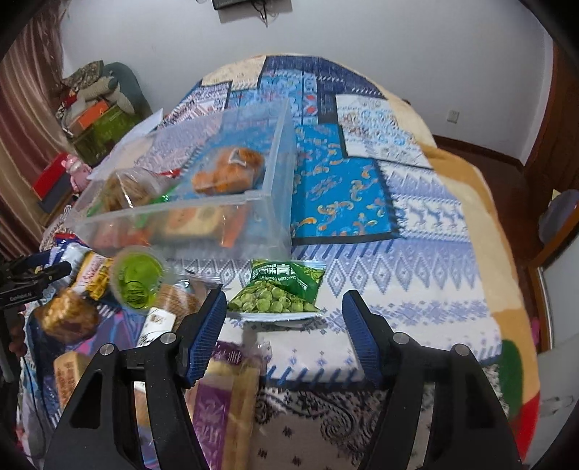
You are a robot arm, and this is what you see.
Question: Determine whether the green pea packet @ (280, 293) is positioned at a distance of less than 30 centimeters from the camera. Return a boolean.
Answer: True

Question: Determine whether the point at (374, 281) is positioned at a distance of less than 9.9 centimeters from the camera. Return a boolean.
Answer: False

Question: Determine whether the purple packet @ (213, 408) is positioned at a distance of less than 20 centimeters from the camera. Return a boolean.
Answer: True

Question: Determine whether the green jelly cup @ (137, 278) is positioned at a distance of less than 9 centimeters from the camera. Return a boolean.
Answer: False

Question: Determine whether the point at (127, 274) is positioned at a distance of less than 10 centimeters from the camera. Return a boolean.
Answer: False

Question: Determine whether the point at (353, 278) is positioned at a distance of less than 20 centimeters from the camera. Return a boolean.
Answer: True

